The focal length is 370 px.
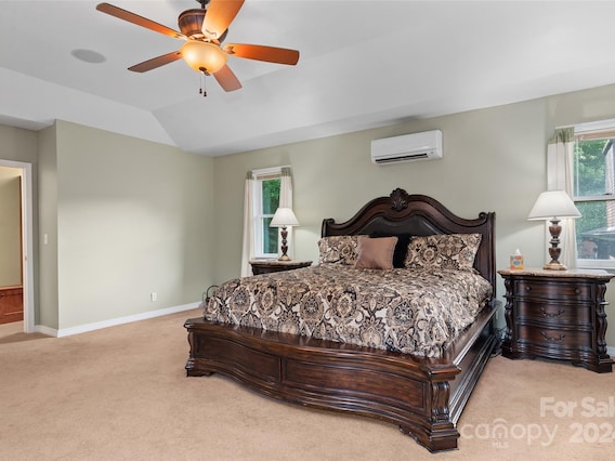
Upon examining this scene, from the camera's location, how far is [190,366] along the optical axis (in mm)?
3047

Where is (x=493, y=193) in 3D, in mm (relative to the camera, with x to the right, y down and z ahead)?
(2009, -405, 4062)

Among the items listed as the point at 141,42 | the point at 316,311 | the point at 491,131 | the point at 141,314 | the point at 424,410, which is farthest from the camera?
the point at 141,314

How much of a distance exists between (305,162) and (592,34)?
133 inches

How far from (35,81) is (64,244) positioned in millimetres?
1846

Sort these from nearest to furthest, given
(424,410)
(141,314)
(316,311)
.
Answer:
(424,410)
(316,311)
(141,314)

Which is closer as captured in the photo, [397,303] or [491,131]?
[397,303]

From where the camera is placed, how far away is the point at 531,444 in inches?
80.1

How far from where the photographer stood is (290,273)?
3.55 m

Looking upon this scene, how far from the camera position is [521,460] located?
6.20 ft

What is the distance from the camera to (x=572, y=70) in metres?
3.26

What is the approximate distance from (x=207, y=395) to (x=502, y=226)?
334cm

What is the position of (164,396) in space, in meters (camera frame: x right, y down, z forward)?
(-1.03, 1.20, 2.69)

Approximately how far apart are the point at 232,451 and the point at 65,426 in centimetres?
112

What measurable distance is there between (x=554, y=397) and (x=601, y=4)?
283 cm

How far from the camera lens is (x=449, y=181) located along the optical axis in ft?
14.2

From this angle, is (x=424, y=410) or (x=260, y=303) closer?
(x=424, y=410)

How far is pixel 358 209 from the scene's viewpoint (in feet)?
16.1

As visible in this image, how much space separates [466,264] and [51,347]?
4.44m

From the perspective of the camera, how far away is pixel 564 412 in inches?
93.7

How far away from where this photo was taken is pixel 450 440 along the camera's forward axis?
6.52 ft

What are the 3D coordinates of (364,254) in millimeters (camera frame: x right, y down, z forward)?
(607, 260, 4004)

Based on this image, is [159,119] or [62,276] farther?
[159,119]
